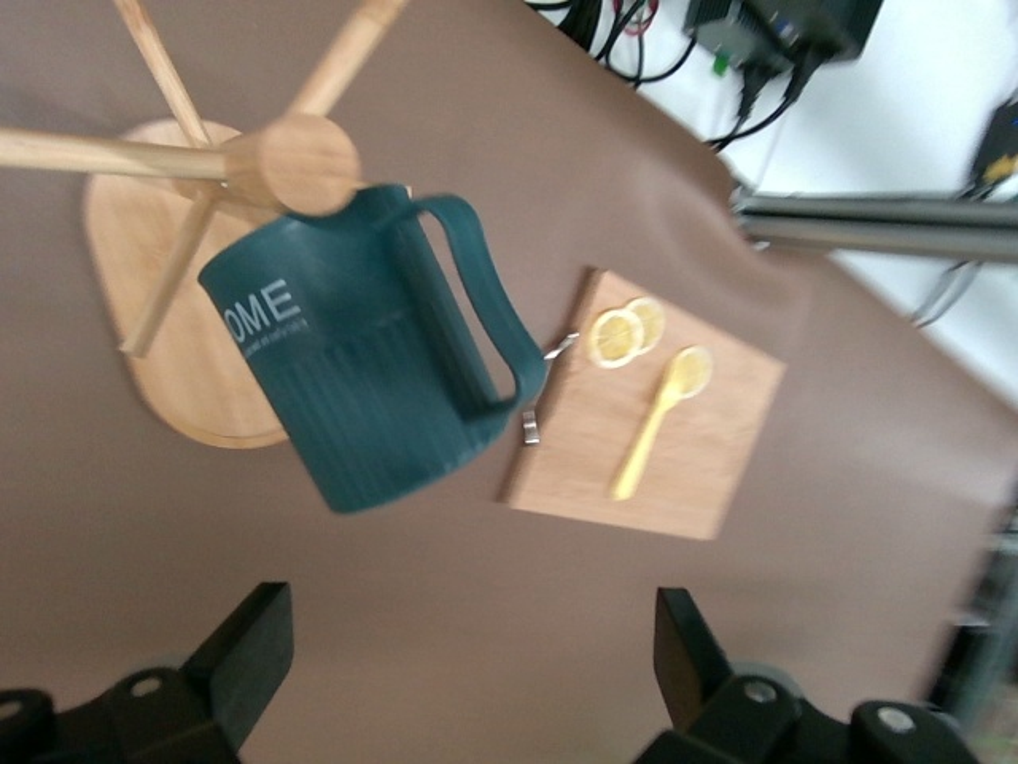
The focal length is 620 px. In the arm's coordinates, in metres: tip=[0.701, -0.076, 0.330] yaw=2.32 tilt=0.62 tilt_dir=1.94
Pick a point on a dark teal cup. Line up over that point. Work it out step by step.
Dark teal cup: pixel (338, 306)
Going straight down, the gripper lands at: (235, 364)
Offset right in the image ≈ -0.007 m, after correcting for the viewing angle (in raw pixels, the point is right of the landing spot)
Offset up in the image ≈ 0.076 m
Image right, in the arm's axes = (cos(yaw), sin(yaw)) = (cos(2.32), sin(2.32)) = (-0.681, 0.732)
Image up, in the arm's axes = (-sin(yaw), cos(yaw)) = (-0.732, -0.681)
Move = offset right * image right + offset up * image up = -0.007 * (-0.681, 0.732) + 0.076 * (-0.732, -0.681) = (-0.051, -0.057) m
Target = tip + move = (0.701, -0.076) + (-0.051, -0.057) = (0.650, -0.133) m
Distance to move = sqrt((-0.051)^2 + (-0.057)^2) = 0.076 m
Lined up before moving (within 0.02 m)? 0.076 >= 0.02, so no
